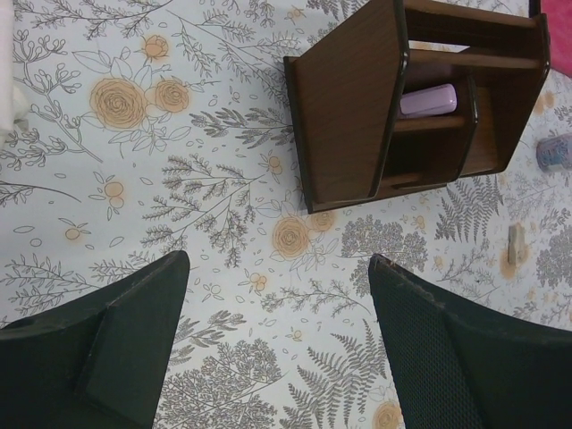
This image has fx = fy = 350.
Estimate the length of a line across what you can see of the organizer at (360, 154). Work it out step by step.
Actual span ≈ 22.4 cm
Opposite edges: (292, 114), (547, 72)
Span in pixels = √((547 - 292)² + (114 - 72)²) = 258 px
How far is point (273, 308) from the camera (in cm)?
32.3
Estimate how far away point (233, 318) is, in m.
0.30
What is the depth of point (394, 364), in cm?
11.5
